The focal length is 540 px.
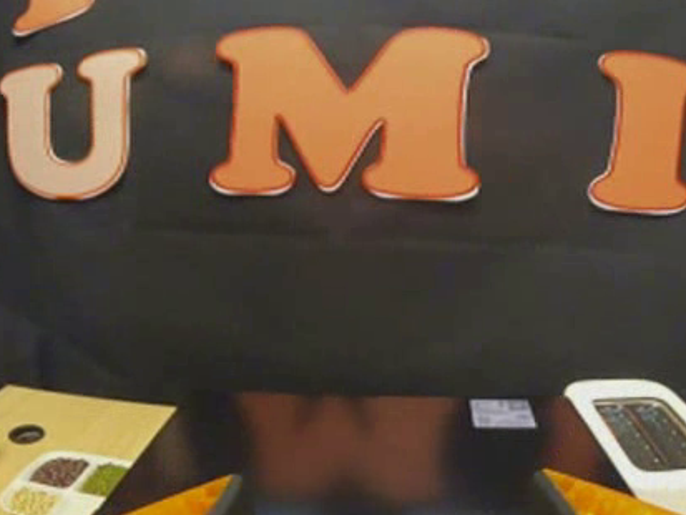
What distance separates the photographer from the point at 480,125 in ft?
2.44

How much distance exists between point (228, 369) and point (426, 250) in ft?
1.30

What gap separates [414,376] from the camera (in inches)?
32.70

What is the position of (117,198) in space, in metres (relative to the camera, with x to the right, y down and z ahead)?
(-0.376, -0.117, 0.850)

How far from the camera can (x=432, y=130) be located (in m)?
0.75

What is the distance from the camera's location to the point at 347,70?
735 millimetres

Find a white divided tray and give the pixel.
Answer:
[65,489]

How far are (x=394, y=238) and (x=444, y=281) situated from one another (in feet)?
0.34

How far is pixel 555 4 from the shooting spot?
0.70m

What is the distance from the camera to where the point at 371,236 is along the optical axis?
0.80 m

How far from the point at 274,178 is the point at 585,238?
0.47 metres

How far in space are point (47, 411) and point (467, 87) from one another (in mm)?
949

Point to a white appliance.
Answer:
(655, 442)

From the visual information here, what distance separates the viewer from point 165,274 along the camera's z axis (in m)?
0.87

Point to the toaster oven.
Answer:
(376,492)

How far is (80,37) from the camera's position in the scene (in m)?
0.80

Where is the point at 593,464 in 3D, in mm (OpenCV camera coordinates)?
(199, 188, 372)
